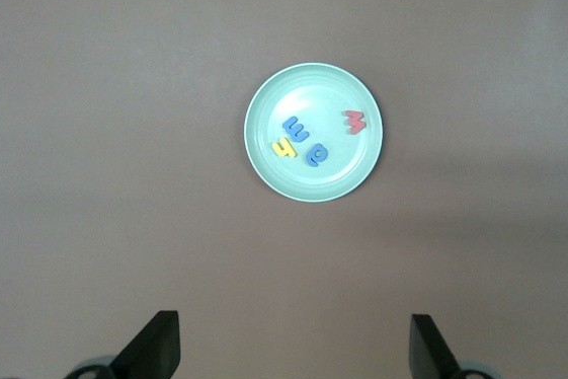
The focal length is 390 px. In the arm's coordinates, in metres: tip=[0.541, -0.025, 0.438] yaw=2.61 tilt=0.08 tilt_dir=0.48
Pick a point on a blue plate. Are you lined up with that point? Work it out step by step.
Blue plate: at (313, 122)
Where the gripper would land: (325, 182)
Offset right in the image ≈ -0.017 m
Offset up in the image ≈ 0.090 m
Image right, in the arm's axes = (cos(yaw), sin(yaw)) = (cos(2.61), sin(2.61)) = (-0.862, 0.507)
Image up, in the arm's axes = (-sin(yaw), cos(yaw)) = (-0.507, -0.862)
Move = offset right · image right + offset up · image up = -0.017 · (-0.862, 0.507) + 0.090 · (-0.507, -0.862) = (-0.031, -0.086) m
Target = tip + move = (0.541, -0.025) + (-0.031, -0.086) = (0.510, -0.111) m
Distance to move = √((-0.031)² + (-0.086)²) = 0.091 m
Lined up (within 0.02 m)? 0.091 ≥ 0.02, so no
